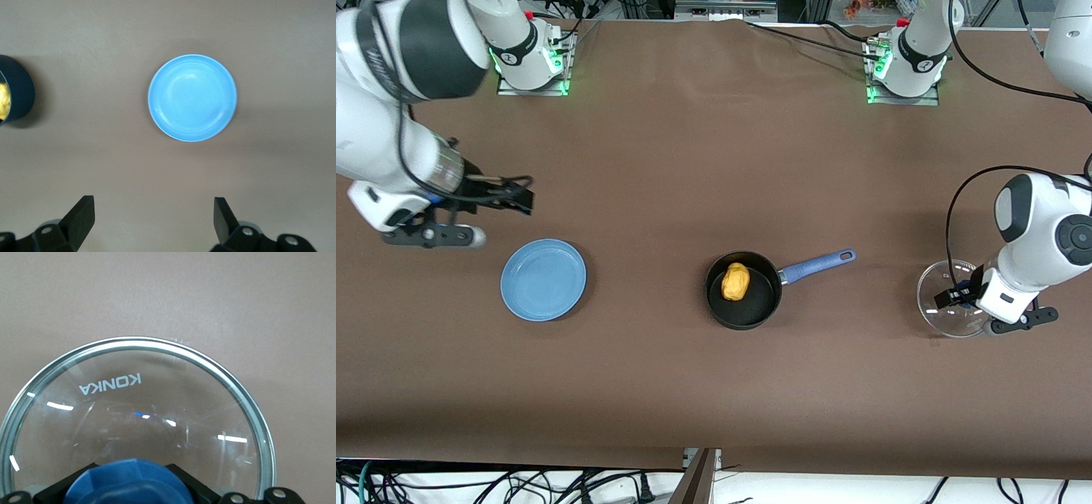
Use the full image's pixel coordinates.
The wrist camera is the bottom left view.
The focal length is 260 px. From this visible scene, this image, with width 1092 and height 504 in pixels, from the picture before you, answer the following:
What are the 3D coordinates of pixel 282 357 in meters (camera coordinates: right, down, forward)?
(0.109, -0.019, 0.258)

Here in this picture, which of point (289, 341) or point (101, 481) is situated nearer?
point (101, 481)

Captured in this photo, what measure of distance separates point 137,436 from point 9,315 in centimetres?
17.2

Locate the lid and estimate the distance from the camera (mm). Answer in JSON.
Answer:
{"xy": [135, 405], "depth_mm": 194}

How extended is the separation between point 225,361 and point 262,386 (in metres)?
0.04

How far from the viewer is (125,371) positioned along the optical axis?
182 millimetres

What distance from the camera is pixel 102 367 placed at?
0.566 ft

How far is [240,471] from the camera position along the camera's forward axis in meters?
0.19

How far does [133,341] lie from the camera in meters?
0.17

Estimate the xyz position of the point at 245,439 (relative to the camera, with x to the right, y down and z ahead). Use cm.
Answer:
(5.4, 4.3, 18.9)

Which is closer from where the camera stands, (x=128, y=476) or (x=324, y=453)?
(x=128, y=476)

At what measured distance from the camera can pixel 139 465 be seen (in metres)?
0.12

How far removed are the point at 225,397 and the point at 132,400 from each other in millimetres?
67

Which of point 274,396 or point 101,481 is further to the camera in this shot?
point 274,396

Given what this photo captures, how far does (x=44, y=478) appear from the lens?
0.566ft

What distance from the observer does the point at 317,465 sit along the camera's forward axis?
0.894ft

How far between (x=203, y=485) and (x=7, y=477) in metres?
0.11

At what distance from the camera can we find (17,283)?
238mm
